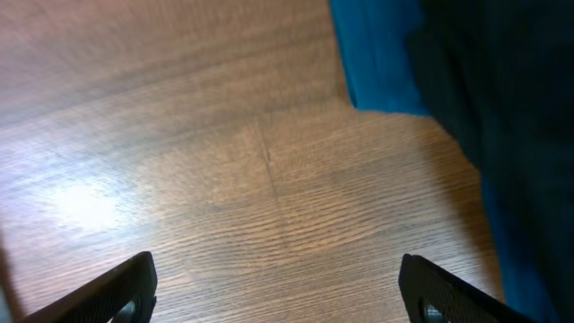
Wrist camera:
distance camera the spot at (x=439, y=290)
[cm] 7.1 centimetres
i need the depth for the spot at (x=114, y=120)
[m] 0.205 metres
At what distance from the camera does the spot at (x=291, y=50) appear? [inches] 8.0 inches
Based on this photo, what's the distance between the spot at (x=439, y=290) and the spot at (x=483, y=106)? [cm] 13.7 centimetres
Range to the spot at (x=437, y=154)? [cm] 20.4 centimetres
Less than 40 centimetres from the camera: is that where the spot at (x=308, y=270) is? yes
